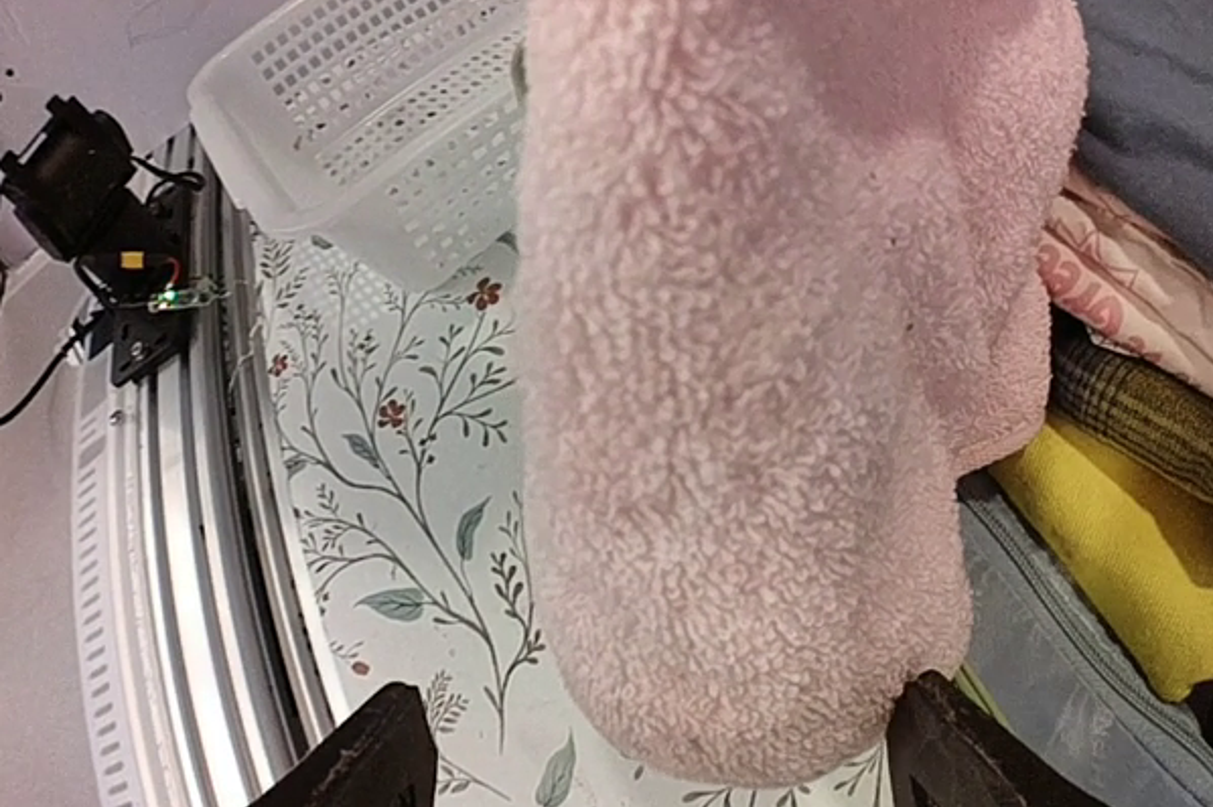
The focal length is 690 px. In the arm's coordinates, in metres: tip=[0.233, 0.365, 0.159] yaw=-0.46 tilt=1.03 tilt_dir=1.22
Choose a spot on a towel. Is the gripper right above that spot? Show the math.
Towel: pixel (804, 94)
Where the gripper would land: (662, 719)
Error right in the image ≈ 0.027 m
Error up in the image ≈ 0.049 m
Image right, in the arm's axes = (cos(yaw), sin(yaw)) = (cos(-0.46), sin(-0.46)) = (0.896, -0.444)
Image up, in the arm's axes = (-sin(yaw), cos(yaw)) = (0.444, 0.896)
Move = error right × image right + error up × image up = 0.027 × (0.896, -0.444) + 0.049 × (0.444, 0.896) = (0.046, 0.032) m
Goal = tip + move = (0.233, 0.365) + (0.046, 0.032) = (0.279, 0.397) m
Length of the move = √(0.046² + 0.032²) = 0.056 m
Lined up (within 0.02 m)? 0.056 ≥ 0.02, so no
